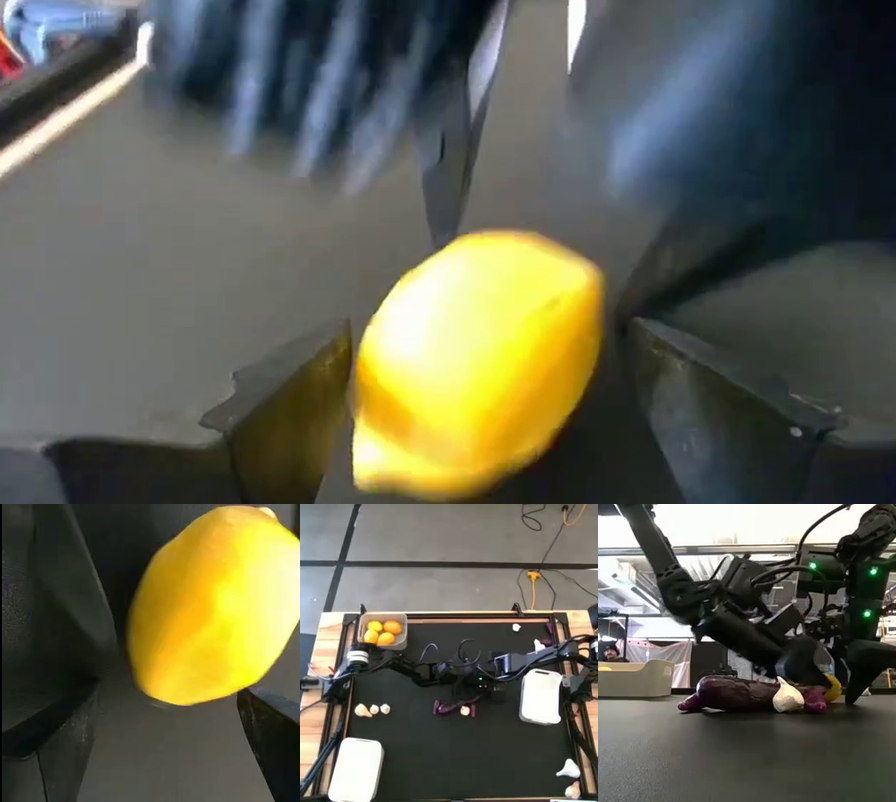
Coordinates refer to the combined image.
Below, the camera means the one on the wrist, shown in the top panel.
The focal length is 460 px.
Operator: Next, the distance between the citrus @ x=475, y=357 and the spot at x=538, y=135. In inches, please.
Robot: 5 in
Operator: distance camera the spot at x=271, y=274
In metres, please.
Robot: 0.16 m
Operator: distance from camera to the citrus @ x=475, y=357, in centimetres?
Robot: 9 cm
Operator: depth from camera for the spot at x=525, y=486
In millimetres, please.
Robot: 109 mm
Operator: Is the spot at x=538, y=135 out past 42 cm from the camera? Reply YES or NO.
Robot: NO
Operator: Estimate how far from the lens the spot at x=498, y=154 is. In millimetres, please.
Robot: 190 mm
